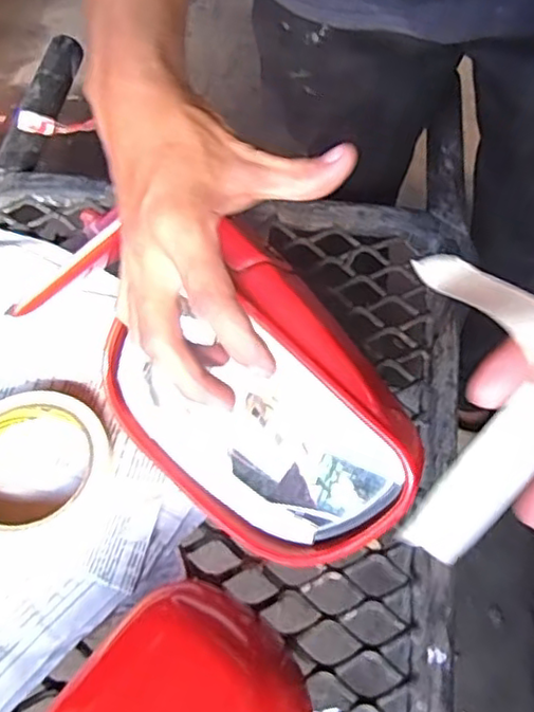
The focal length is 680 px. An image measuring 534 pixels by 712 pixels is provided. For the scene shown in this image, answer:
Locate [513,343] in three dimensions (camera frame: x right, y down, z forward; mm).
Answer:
(78, -4, 212)

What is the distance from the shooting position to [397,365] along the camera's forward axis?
489mm

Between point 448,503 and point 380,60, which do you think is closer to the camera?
point 448,503

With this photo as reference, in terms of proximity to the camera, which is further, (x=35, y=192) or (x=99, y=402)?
(x=35, y=192)

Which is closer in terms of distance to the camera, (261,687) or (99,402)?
(261,687)

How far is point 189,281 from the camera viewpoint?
275mm

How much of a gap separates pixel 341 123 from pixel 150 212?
31.0 centimetres

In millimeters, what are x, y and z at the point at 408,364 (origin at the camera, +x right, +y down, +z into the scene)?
(104, 5, 494)

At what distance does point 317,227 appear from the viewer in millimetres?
540

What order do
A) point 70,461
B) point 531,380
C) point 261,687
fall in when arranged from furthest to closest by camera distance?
1. point 70,461
2. point 261,687
3. point 531,380

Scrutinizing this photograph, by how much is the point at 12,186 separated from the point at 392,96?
322 mm

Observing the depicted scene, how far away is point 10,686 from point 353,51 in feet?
1.556

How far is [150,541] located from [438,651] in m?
0.182

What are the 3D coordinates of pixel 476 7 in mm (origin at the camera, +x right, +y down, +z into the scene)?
(142, -235, 439)

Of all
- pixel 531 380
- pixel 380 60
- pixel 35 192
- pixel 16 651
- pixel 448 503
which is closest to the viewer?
pixel 531 380

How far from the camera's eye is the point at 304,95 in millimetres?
542

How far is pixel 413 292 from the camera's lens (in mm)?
523

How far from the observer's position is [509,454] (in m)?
0.233

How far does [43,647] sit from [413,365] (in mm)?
295

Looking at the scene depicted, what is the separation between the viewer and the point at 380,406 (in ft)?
1.174

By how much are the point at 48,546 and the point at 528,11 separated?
0.463 m

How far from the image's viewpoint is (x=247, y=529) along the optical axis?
40.0 cm

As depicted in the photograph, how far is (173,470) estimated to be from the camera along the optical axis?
16.39 inches
